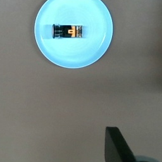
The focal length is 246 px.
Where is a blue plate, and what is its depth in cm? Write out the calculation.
Location: (58, 53)
Edge pixels: (34, 29), (112, 29)
Size in the image = 112 − 34 = 78 px
Actual size ≈ 18.7 cm
Distance = focal length × actual size ÷ size in the image = 246 × 18.7 ÷ 78 = 59.0 cm
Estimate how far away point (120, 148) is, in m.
0.123
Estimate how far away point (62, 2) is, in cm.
58.7
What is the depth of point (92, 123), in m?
0.625
